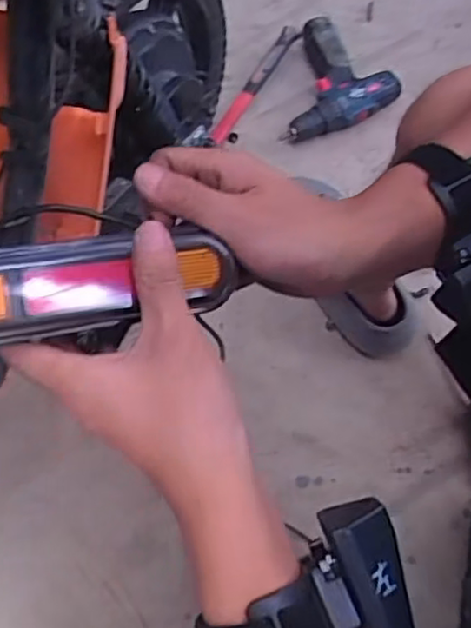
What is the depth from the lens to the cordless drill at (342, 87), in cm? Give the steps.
Edge pixels: (319, 15), (319, 137)
Actual size parallel to the image plane: about 19.2 cm
Size in pixels = 137 - 15 = 122 px
Focal length: about 700 px
Depth = focal length * actual size / size in pixels = 700 * 19.2 / 122 = 110.2 cm
